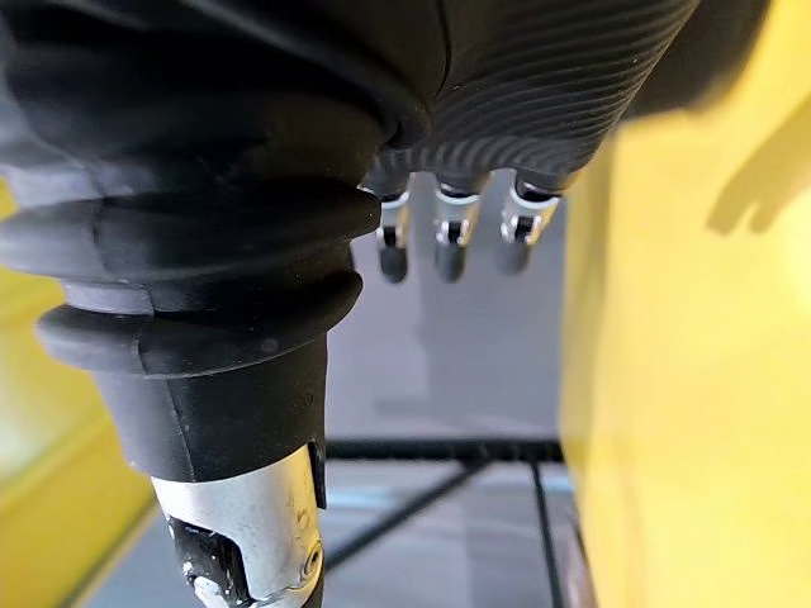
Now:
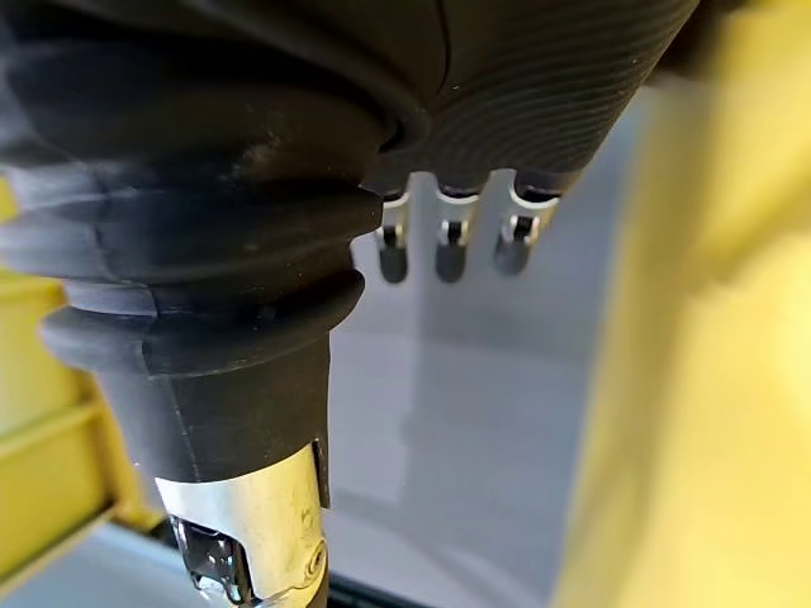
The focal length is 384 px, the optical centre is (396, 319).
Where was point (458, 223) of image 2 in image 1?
on the gripper
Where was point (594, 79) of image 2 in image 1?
on the gripper
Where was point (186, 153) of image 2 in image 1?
on the gripper
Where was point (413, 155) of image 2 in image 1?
on the gripper
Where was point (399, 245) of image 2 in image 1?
on the gripper
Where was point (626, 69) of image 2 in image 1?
on the gripper
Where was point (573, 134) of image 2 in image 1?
on the gripper
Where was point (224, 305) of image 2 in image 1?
on the gripper
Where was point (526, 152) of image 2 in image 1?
on the gripper
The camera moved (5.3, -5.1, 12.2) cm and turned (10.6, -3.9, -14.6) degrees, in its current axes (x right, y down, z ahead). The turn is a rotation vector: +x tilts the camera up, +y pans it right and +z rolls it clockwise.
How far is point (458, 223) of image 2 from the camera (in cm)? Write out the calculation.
Same point in image 1: it moves with the camera, so can't triangulate
Depth by eye ≈ 16.4 cm
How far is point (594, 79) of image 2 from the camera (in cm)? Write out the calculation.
Same point in image 1: it moves with the camera, so can't triangulate
Depth by eye ≈ 6.8 cm
